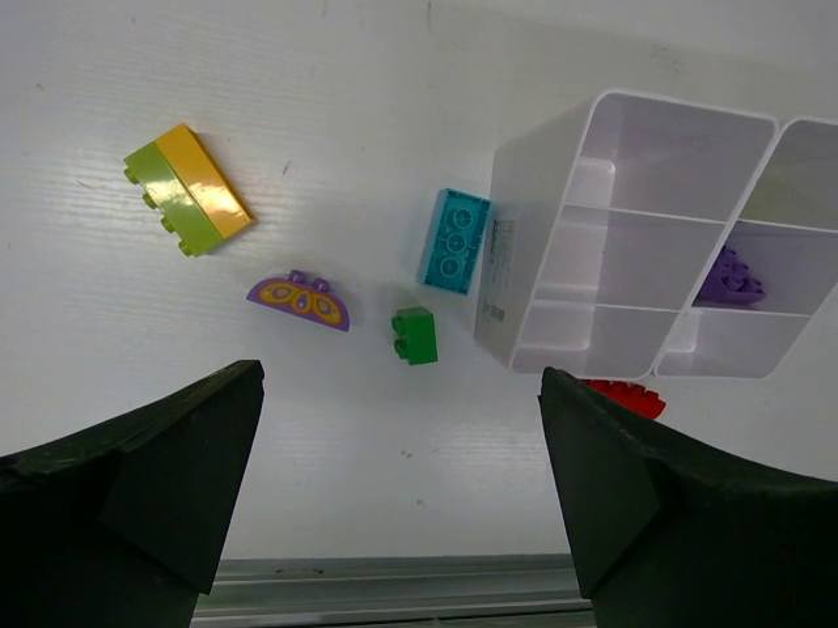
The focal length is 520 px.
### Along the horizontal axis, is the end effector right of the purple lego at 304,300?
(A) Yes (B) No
A

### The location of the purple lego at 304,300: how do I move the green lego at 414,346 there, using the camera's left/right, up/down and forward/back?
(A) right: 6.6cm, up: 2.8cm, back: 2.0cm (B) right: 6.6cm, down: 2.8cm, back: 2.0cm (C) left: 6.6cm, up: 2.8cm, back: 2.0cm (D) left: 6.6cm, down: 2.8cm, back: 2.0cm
C

